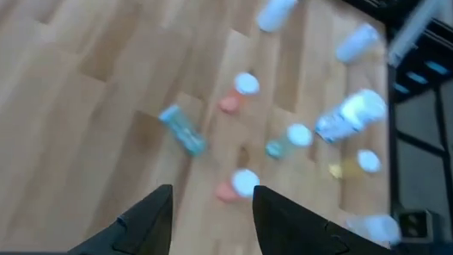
How much reach is still needed along the approach axis to get level with the white cap seen at (245, 181)?
(A) 16.7 centimeters (B) 8.5 centimeters (C) 32.5 centimeters (D) 4.4 centimeters

(A)

Does aligning the hand with the white cap seen at (245, 181) involve moving right?
(A) Yes (B) No

(A)

